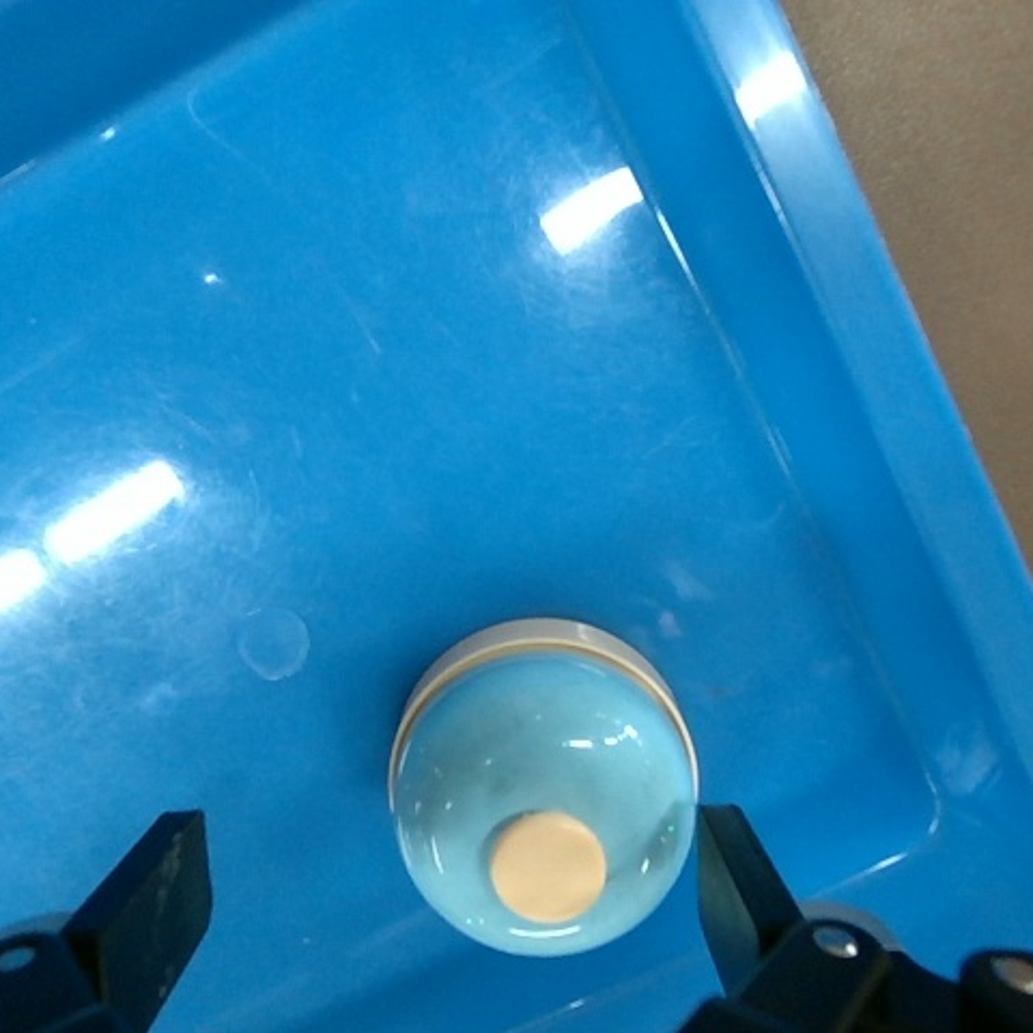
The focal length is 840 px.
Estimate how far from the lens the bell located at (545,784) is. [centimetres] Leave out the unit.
14.7

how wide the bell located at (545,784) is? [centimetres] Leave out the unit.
6.0

